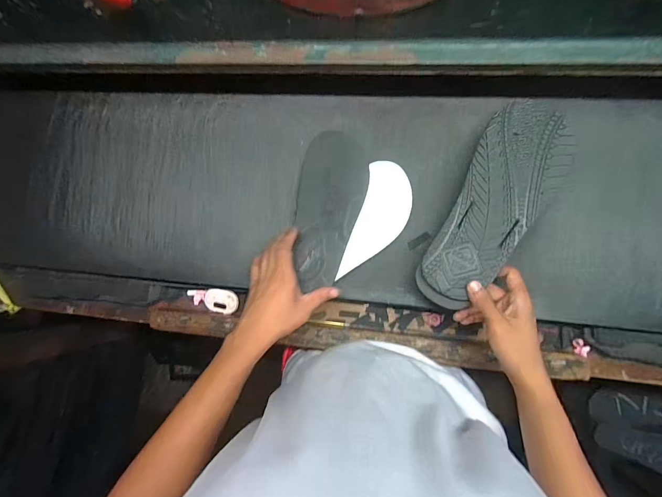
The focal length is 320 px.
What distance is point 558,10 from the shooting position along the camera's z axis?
1.130 ft

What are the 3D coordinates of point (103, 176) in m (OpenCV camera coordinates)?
(-0.405, -0.128, 0.561)

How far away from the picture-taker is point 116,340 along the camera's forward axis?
54.01 inches

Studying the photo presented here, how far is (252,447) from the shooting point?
0.259m

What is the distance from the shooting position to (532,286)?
49.4 cm

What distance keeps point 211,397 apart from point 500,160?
1.580ft

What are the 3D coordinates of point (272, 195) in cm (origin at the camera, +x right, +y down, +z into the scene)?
(-9.9, -8.9, 53.1)

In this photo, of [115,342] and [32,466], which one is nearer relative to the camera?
[32,466]

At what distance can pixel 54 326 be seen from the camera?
1.111 m

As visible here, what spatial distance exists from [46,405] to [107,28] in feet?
4.209

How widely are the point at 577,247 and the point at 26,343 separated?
1.470m

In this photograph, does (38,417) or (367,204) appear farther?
(38,417)

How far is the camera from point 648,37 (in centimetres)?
36.5

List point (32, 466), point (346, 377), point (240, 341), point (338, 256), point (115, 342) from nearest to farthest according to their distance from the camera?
point (346, 377) → point (240, 341) → point (338, 256) → point (32, 466) → point (115, 342)

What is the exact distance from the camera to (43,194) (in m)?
0.575

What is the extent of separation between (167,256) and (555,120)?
609 mm

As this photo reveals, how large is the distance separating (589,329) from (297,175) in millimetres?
501

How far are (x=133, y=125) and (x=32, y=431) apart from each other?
117.8cm

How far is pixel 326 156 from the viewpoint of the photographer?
0.512 metres

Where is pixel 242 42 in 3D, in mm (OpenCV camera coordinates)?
(-125, -290, 441)

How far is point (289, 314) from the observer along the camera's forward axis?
0.429 metres

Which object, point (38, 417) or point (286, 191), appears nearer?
point (286, 191)

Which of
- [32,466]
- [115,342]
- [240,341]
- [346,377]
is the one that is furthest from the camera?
[115,342]
